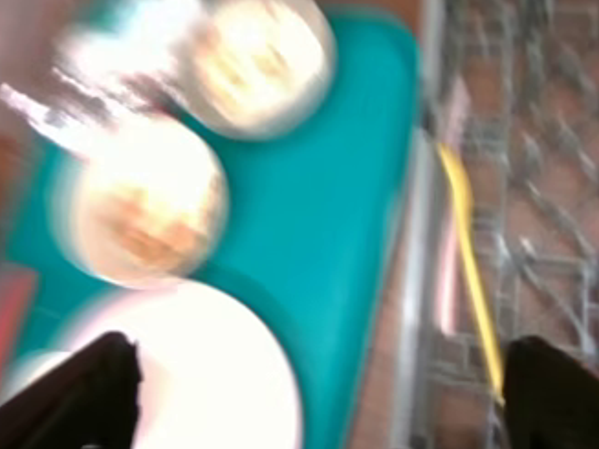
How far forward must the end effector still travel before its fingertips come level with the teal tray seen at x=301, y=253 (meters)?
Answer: 0.281 meters.
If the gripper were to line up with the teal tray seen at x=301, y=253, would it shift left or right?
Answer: That's left.
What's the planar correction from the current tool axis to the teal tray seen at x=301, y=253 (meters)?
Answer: Go 0.014 meters to the left and 0.172 meters down.
